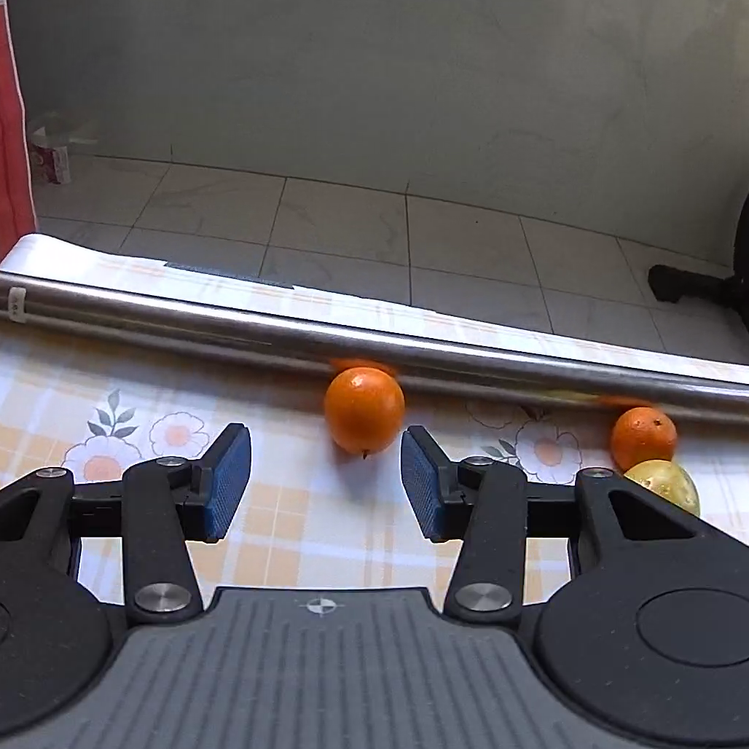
Planning a pinch grasp on the orange at (363, 399): how wide is it? [inches] Leave out the unit.
1.4
Please give distance of the metal bar at (201, 330) from the orange at (363, 399). [inches] Leave out the unit.
3.4
